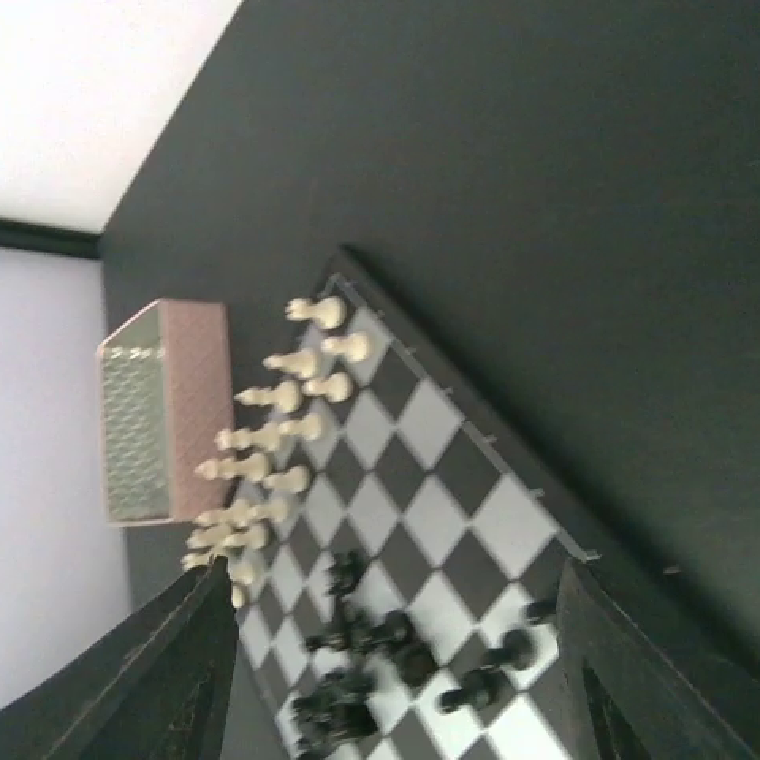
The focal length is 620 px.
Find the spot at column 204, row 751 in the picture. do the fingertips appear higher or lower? higher
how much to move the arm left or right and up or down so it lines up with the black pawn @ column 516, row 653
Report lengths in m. right by 0.050m / down by 0.132m
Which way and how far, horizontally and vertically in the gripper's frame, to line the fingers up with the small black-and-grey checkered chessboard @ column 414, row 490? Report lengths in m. right by 0.011m / down by 0.108m
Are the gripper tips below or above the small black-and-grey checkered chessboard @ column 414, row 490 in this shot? below
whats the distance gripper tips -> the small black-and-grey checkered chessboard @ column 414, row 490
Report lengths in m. 0.208m
